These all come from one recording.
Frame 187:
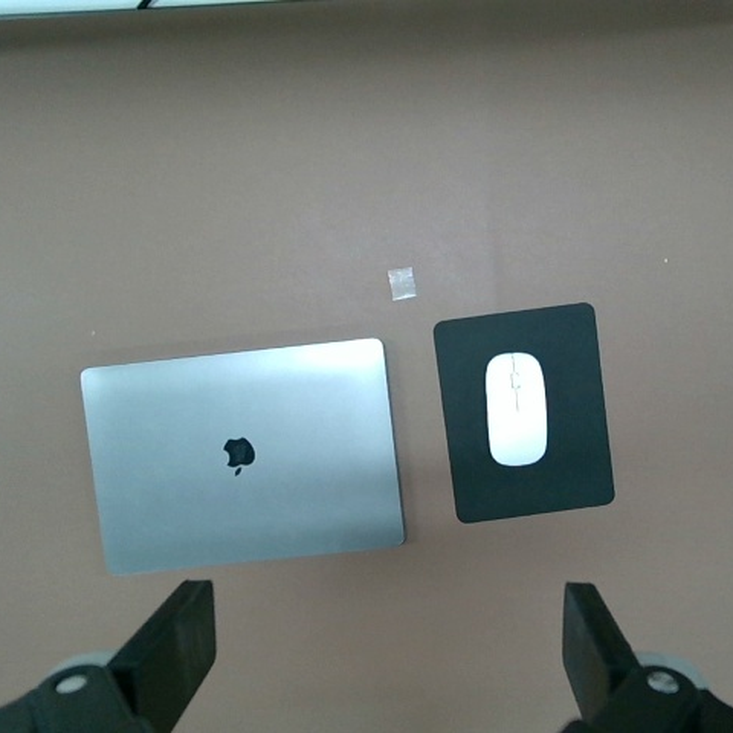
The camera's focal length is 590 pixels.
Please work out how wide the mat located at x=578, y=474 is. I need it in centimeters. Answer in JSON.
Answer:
{"answer_cm": 16.3}
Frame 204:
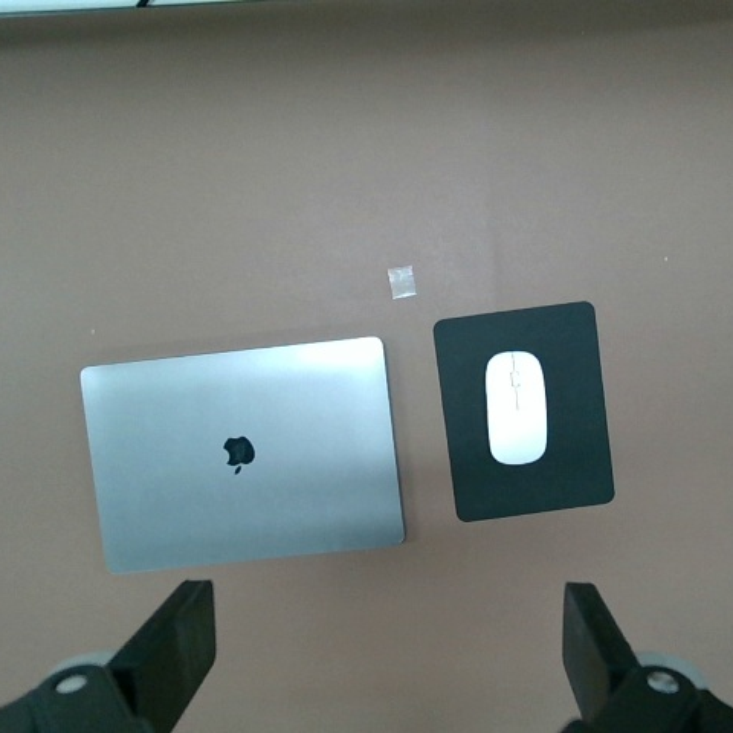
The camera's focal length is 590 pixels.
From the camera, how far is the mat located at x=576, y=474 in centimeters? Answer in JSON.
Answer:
{"answer_cm": 60.4}
